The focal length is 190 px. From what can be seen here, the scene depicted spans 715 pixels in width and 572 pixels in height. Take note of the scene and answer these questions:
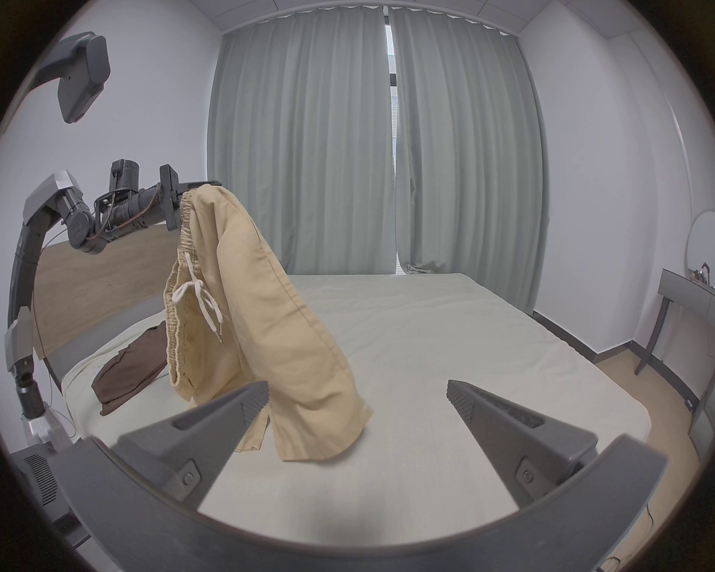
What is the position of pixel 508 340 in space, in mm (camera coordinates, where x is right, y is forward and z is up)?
(539, 561, -191)

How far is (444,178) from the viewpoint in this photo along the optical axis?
3.936 feet

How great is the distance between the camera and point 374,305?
910 mm

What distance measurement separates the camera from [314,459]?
0.258 m

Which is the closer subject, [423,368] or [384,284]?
[423,368]

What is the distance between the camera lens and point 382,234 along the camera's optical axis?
1390 mm

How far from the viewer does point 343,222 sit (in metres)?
1.378

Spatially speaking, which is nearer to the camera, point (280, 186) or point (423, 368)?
point (423, 368)

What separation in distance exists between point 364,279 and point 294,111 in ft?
4.555

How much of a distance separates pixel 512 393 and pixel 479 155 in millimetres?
1564

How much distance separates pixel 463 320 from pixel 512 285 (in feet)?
3.748

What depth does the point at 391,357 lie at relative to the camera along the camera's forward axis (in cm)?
53.9

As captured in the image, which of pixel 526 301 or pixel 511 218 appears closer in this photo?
pixel 511 218

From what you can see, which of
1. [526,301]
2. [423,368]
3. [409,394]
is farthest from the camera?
[526,301]

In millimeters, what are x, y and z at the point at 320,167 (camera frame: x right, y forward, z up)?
(-261, 1251, 861)

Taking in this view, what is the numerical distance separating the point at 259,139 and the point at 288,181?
447mm

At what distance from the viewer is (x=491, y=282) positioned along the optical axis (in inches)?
55.56

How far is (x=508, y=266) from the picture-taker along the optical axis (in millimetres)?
1349

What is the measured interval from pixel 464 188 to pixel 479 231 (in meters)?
0.354

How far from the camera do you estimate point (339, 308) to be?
0.874 m

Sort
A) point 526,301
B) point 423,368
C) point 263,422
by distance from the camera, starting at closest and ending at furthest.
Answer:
point 263,422
point 423,368
point 526,301

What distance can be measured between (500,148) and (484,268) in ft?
3.220

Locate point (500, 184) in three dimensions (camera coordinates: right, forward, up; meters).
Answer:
(1.103, 1.162, 0.783)
